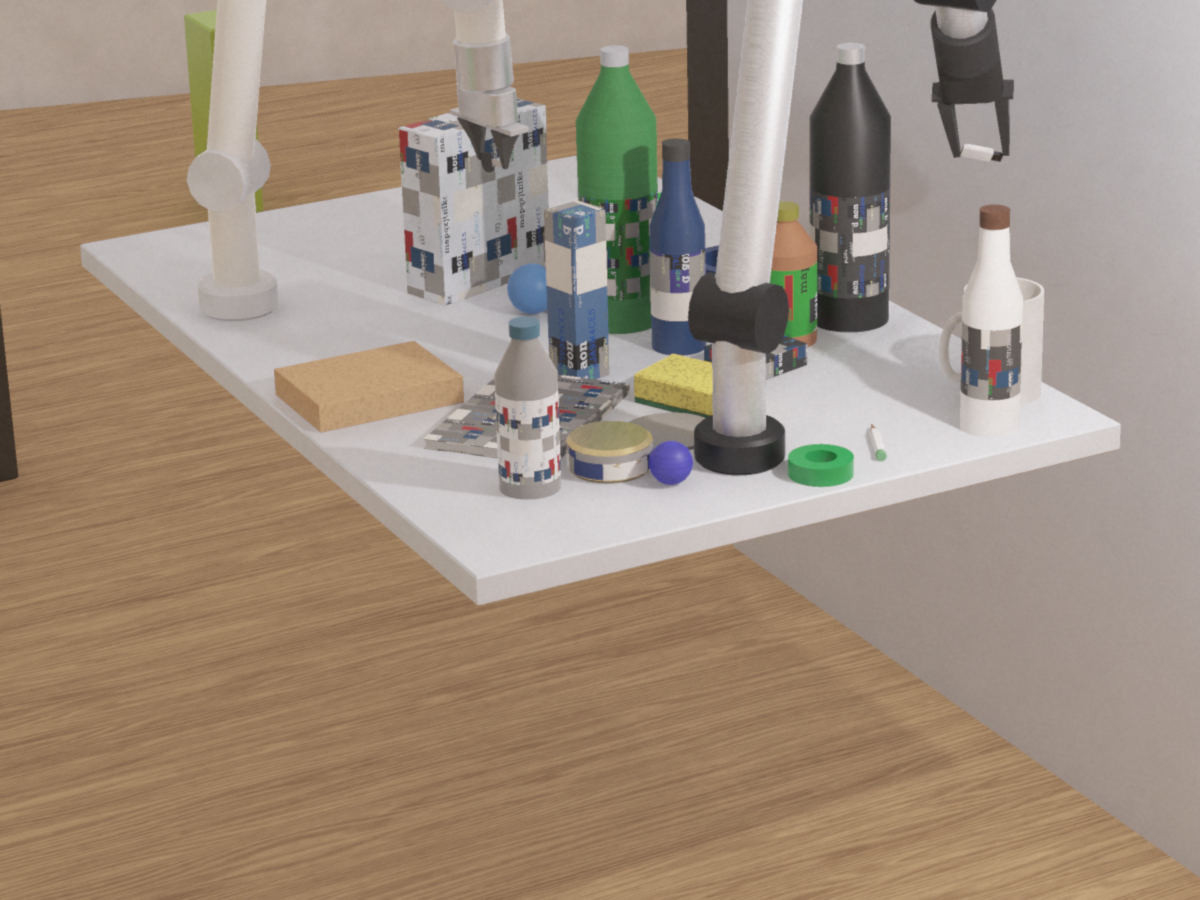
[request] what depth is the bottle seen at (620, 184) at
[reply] 3.33 m
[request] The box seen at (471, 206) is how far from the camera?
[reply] 3.48 m
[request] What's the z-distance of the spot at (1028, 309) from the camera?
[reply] 3.14 m
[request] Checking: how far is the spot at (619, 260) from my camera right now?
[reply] 3.36 m
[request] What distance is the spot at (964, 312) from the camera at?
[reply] 3.07 m
